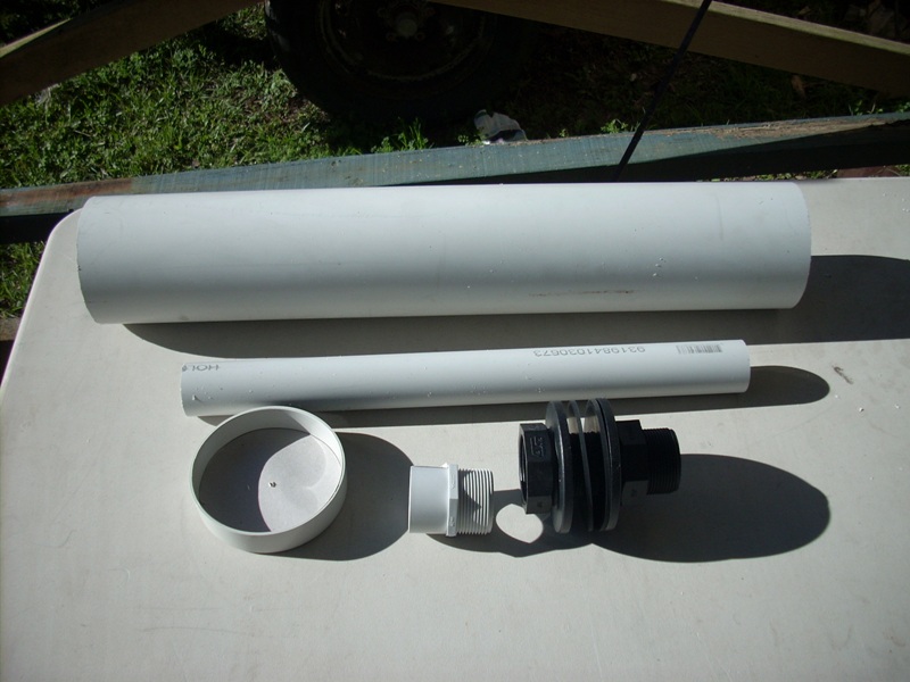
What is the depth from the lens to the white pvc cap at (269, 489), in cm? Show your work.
Edges: (189, 480), (347, 481)
True span parallel to the image plane ≈ 11.8 cm
Apparent span = √((347 - 189)² + (481 - 480)²) = 158 px
Focal length ≈ 970 px
Distance = focal length · true span / apparent span = 970 · 11.8 / 158 = 72.4 cm
